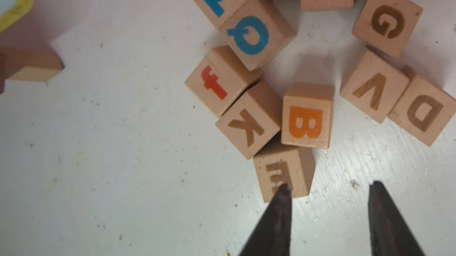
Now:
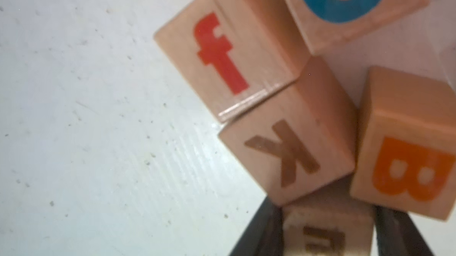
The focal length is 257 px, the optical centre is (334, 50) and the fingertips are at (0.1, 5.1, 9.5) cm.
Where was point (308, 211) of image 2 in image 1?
[264, 156]
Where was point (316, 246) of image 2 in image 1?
[275, 176]
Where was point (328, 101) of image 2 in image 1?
[266, 97]
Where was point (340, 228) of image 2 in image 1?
[283, 159]
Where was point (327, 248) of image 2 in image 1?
[281, 175]
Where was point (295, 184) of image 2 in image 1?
[254, 143]
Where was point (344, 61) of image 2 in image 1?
[277, 80]
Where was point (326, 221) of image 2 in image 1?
[276, 158]
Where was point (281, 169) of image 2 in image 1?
[246, 136]
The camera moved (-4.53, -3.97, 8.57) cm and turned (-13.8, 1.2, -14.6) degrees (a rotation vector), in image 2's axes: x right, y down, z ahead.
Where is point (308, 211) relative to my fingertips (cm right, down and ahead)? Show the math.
Match in image 1: (264, 156)
Lens distortion: small
With the camera's turn undone = (264, 156) rotated by (13.8, -1.2, 14.6) degrees = (247, 70)
Disparity in y = 70 - 211 = -141 px
Pixels from centre = 70 - 50 = 20 px
Depth = (focal length × move down - pixels from centre × move ahead) / disparity = (257 × (-3.97) - 20 × 8.57) / (-141) = (-1020.29 - 171.4) / (-141) = -1191.69 / (-141) = 8.5 cm
Right of the camera ≈ -0.9 cm
Down from the camera ≈ 4.9 cm
From the fingertips = (right, down, depth) - fingertips = (-0.9, 4.9, 8.5) - (0.1, 5.1, 9.5) = (-1.0, -0.2, -1.0) cm
Would the fingertips close on that exact spot? yes
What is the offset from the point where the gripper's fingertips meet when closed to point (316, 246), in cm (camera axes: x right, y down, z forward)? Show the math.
Match in image 1: (275, 176)
Lens distortion: small
With the camera's turn undone = (275, 176) rotated by (13.8, -1.2, 14.6) degrees = (254, 90)
Disparity in y = 90 - 246 = -156 px
Pixels from centre = 90 - 50 = 40 px
Depth = (focal length × move down - pixels from centre × move ahead) / disparity = (257 × (-3.97) - 40 × 8.57) / (-156) = (-1020.29 - 342.8) / (-156) = -1363.09 / (-156) = 8.7 cm
Right of the camera ≈ -0.6 cm
Down from the camera ≈ 6.2 cm
From the fingertips = (right, down, depth) - fingertips = (-0.6, 6.2, 8.7) - (0.1, 5.1, 9.5) = (-0.7, 1.1, -0.8) cm
Would the fingertips close on that exact spot? yes
